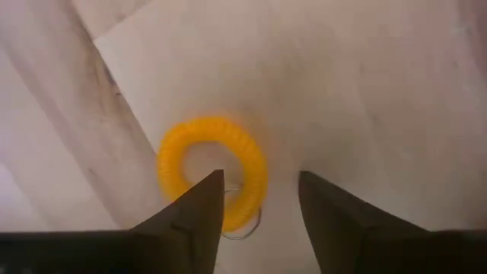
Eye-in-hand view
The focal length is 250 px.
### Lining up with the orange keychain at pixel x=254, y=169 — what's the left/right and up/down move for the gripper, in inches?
Approximately 0.2 inches to the left and 0.2 inches up.

